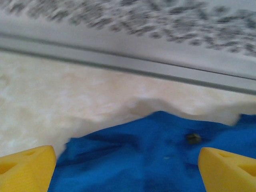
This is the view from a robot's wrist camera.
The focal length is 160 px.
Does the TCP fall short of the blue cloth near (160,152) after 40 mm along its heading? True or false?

True.

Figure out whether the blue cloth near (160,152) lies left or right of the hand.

Right.

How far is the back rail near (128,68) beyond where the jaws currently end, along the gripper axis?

Approx. 181 mm.

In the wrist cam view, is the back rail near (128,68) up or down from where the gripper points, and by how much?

Up 2 mm.

